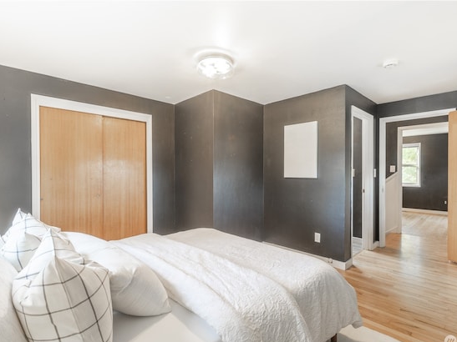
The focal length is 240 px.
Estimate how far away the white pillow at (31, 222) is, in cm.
138.4
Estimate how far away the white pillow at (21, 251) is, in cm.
112.7
